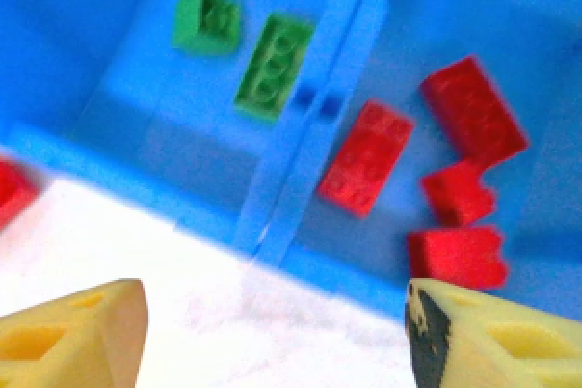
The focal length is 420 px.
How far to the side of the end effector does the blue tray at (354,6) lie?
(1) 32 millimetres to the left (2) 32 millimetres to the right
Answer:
(2) 32 millimetres to the right
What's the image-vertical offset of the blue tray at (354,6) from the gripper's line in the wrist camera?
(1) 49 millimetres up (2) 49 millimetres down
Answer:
(1) 49 millimetres up
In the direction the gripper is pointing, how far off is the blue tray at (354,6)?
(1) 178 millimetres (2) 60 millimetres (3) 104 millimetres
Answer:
(3) 104 millimetres
